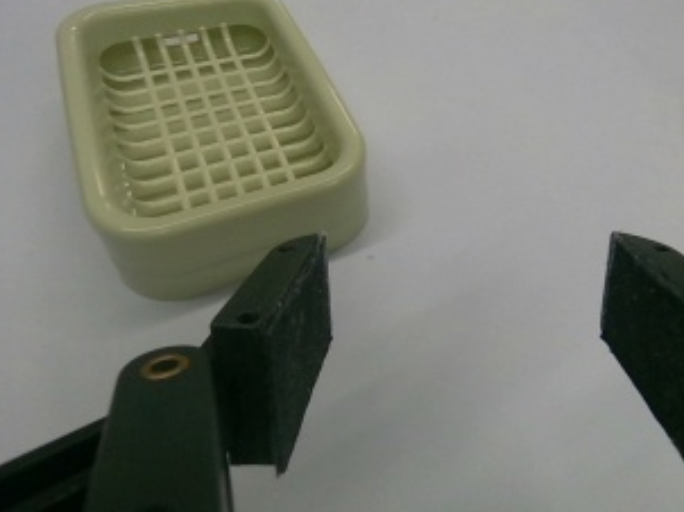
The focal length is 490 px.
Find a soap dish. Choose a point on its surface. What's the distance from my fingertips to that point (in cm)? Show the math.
Where the fingertips would meet: at (458, 273), depth ≈ 11.4 cm
Soap dish: at (218, 141), depth ≈ 17.6 cm
Forward = object depth - fingertip depth = 17.6 - 11.4 = 6.2 cm
Right of the fingertips ≈ -8.1 cm
Down from the fingertips ≈ -4.3 cm
Straight-line distance = √(forward² + right² + down²) = √(6.2² + (-8.1)² + (-4.3)²) = 11.1 cm
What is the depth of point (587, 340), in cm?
16.4
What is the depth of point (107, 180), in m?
0.145
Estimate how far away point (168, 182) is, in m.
0.164
